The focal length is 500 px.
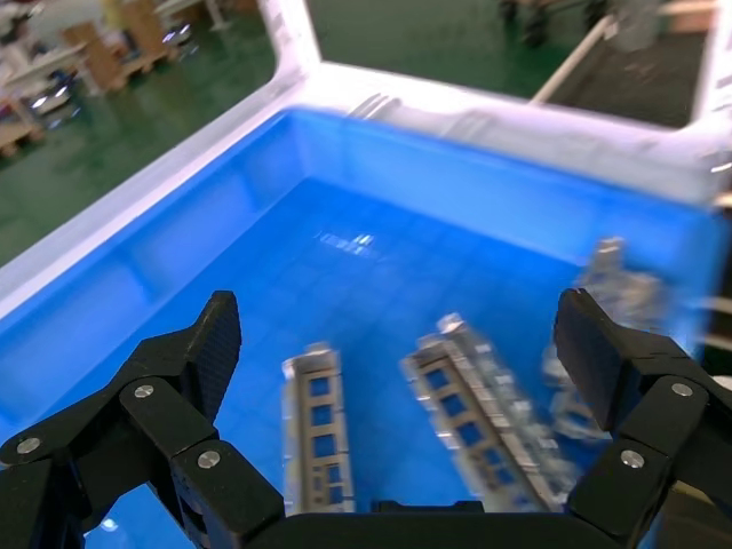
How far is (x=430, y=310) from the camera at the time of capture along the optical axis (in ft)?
1.204

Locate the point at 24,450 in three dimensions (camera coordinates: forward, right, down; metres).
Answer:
(0.090, -0.063, 0.032)

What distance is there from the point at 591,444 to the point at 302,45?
58.1 cm

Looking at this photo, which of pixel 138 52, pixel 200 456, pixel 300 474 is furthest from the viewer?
pixel 138 52

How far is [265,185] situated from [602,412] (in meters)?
0.385

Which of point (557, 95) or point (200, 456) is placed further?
point (557, 95)

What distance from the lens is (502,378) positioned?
28.3 cm

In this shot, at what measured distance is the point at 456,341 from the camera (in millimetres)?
310

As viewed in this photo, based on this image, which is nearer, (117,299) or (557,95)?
(117,299)

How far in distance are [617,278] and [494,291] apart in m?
0.084

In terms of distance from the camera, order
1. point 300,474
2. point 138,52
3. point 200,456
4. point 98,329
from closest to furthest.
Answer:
point 200,456 < point 300,474 < point 98,329 < point 138,52

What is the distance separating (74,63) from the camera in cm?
433.9

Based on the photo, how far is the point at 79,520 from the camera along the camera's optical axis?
9.5 cm

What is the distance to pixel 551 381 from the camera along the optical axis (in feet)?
0.960

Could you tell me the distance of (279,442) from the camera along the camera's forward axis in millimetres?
310

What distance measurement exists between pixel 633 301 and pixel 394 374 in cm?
15.8

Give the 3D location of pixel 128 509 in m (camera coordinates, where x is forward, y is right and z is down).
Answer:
(0.289, -0.139, 0.138)

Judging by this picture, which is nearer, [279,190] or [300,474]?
[300,474]

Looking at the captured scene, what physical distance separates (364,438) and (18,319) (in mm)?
228

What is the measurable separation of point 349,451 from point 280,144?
0.287 m

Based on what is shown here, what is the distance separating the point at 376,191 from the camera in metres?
0.462

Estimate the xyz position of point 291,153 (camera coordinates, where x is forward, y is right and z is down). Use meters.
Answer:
(0.476, -0.071, -0.115)

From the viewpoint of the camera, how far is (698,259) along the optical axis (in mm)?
296
